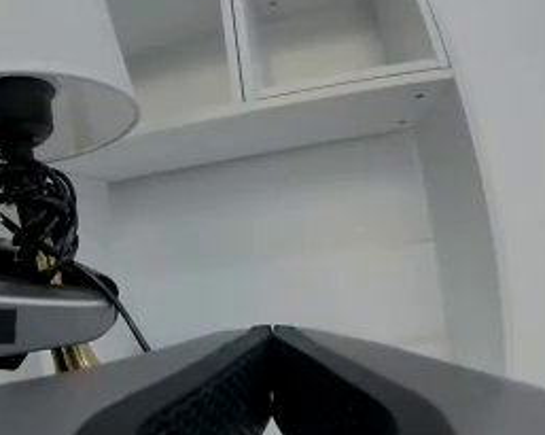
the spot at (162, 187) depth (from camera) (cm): 72.8
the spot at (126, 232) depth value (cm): 74.6
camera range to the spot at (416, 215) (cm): 62.9
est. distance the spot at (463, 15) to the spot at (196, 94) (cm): 67.8
